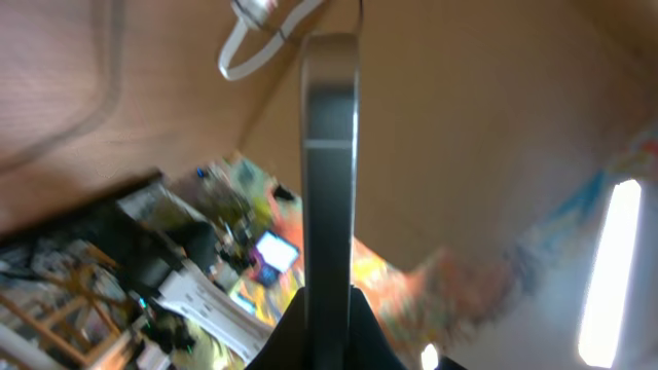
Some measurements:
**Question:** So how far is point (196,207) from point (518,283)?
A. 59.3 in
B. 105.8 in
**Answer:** B.

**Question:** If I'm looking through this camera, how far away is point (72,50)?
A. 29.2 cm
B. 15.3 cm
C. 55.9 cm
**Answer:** A.

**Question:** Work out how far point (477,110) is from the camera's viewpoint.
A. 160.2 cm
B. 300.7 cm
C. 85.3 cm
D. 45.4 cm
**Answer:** C.

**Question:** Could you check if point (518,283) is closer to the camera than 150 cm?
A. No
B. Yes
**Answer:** A.

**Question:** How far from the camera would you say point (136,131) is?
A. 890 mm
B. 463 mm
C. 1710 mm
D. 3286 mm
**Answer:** B.

